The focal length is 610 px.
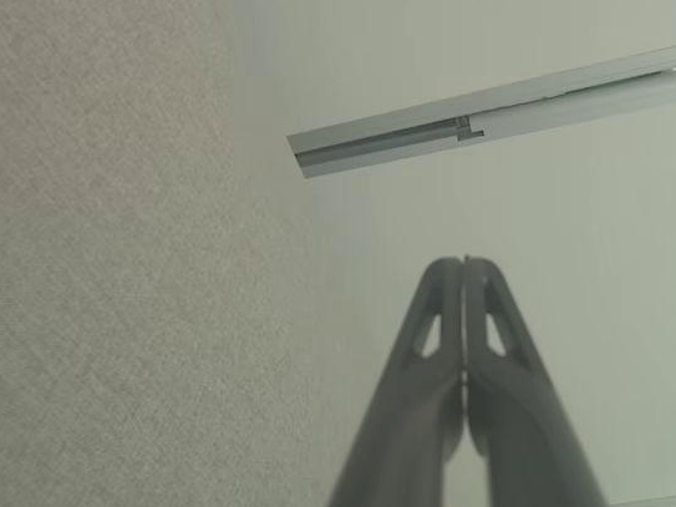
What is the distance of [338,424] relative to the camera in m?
0.40

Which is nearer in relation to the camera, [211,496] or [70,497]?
[70,497]

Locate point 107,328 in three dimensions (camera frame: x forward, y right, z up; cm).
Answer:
(23.5, -7.8, -2.6)

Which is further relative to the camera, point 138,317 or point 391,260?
point 391,260

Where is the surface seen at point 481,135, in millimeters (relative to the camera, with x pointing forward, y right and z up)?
(716, 173, 143)

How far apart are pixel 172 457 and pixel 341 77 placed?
1.800 ft

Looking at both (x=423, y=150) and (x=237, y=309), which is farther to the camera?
(x=423, y=150)

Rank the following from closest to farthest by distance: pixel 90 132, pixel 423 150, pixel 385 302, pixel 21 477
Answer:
pixel 21 477 → pixel 90 132 → pixel 423 150 → pixel 385 302

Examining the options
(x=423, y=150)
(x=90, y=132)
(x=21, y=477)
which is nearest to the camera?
(x=21, y=477)

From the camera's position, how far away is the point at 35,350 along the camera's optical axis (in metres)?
0.20

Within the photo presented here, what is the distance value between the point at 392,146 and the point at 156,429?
0.56m

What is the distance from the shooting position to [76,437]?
214mm

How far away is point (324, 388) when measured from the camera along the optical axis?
396mm

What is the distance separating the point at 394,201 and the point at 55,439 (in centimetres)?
63.9

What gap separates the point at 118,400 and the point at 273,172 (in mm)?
196

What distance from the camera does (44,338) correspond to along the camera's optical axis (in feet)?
0.69

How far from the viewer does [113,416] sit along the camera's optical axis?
0.23 m

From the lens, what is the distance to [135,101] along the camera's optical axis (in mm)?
274

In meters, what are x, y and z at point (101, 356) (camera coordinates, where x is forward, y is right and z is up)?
(0.229, -0.078, -0.035)

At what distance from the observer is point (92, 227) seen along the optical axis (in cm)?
23.7

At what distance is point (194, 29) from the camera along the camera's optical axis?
0.34 meters

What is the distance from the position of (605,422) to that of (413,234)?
1.722ft

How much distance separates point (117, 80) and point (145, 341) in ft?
0.35
